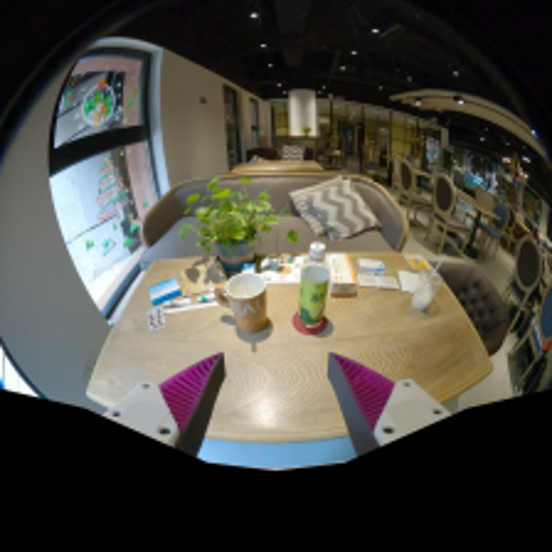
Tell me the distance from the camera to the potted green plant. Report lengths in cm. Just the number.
60.7
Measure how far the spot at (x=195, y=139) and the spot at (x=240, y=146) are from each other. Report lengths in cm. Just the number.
226.3
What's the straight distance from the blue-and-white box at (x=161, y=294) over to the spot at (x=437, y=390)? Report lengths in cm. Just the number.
81.1
